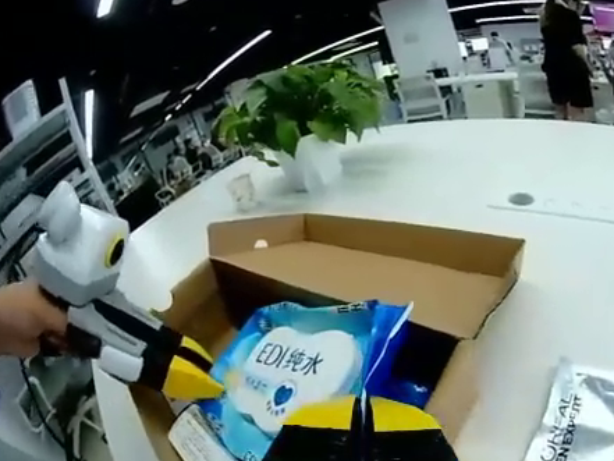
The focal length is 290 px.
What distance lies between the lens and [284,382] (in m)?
0.158

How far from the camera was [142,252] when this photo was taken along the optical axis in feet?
2.959

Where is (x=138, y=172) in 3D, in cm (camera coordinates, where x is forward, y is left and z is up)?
(526.1, 348.7, 124.5)

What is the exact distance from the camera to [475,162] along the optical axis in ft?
1.677

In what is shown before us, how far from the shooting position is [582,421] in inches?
3.77

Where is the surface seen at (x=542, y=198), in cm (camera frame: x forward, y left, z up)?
(32.6, -33.4, 5.6)

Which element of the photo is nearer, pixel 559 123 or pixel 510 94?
pixel 559 123

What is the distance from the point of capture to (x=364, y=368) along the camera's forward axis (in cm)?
11.5

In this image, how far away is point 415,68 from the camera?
4560 millimetres

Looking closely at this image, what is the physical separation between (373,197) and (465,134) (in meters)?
0.411

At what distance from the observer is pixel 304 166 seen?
2.136 feet

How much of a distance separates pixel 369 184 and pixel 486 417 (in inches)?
19.76

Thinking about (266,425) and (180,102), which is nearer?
(266,425)

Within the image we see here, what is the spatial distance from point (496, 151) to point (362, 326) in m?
0.585

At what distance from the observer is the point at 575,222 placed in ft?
0.838

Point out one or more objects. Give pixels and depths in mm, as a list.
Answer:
- open cardboard shoe box (375, 249): 340 mm
- potted plant (298, 124): 574 mm

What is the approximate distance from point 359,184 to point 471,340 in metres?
0.519

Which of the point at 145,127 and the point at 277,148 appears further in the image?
the point at 145,127
